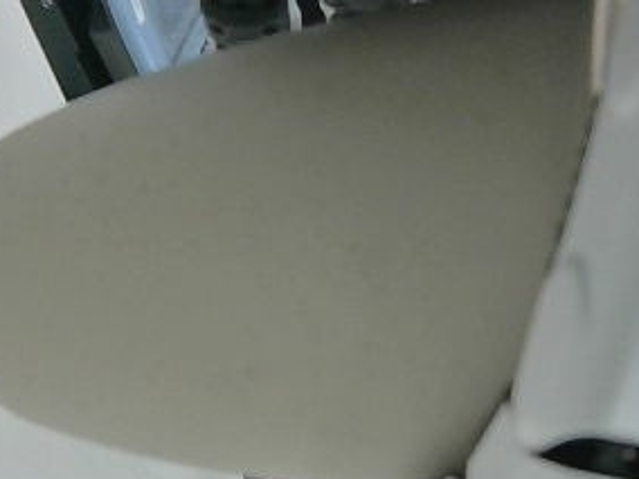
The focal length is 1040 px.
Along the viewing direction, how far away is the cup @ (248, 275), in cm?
12.4 centimeters
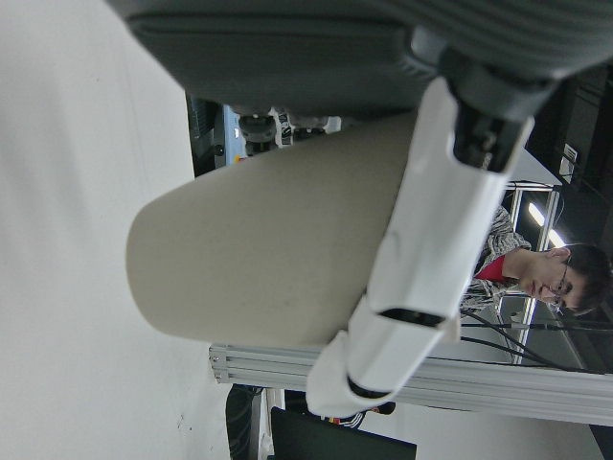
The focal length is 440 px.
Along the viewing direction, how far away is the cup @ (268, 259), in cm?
11.9 centimeters
